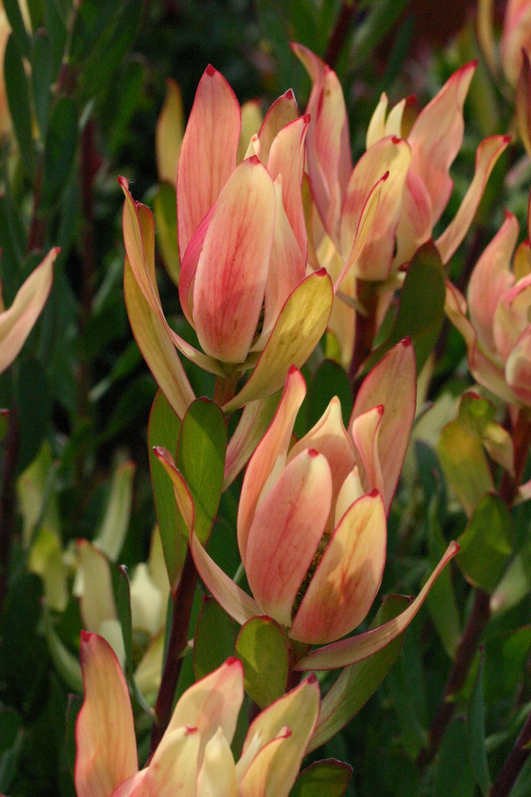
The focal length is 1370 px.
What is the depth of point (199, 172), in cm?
37.9
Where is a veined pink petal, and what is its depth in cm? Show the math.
Pixel: (235, 264)
Opposite edges: (219, 359), (254, 157)
Span in the image = sqrt((254 - 219)^2 + (359 - 157)^2) = 205 px
Real span: about 5.4 cm
Distance from the camera = focal length * real span / span in the image = 1370 * 5.4 / 205 = 36.1 cm
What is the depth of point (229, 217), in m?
0.354
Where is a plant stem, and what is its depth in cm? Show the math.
Pixel: (175, 649)
Opposite edges: (151, 754), (190, 550)
Span in the image = sqrt((190 - 151)^2 + (754 - 550)^2) = 208 px
Real span: about 6.1 cm
Distance from the camera = focal length * real span / span in the image = 1370 * 6.1 / 208 = 40.2 cm
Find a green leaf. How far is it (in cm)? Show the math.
Pixel: (163, 486)
Opposite edges: (158, 392), (174, 588)
Span in the image = sqrt((174 - 158)^2 + (588 - 392)^2) = 197 px
Real span: about 5.6 cm
Distance from the camera = focal length * real span / span in the image = 1370 * 5.6 / 197 = 38.9 cm
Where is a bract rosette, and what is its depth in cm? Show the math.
Pixel: (230, 252)
Opposite edges: (226, 80), (226, 408)
Span in the image = 408 - 80 = 328 px
Real span: about 8.8 cm
Distance from the camera = focal length * real span / span in the image = 1370 * 8.8 / 328 = 36.8 cm
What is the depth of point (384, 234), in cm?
43.3
